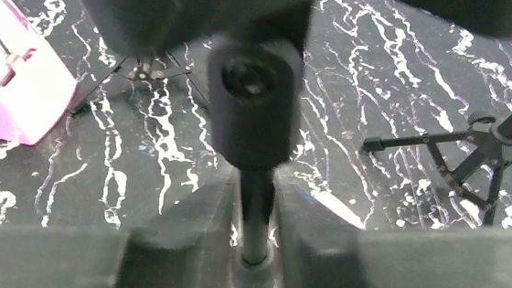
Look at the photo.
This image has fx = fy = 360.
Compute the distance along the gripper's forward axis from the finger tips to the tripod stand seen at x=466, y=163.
About 10.3 centimetres
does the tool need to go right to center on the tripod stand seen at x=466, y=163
Yes
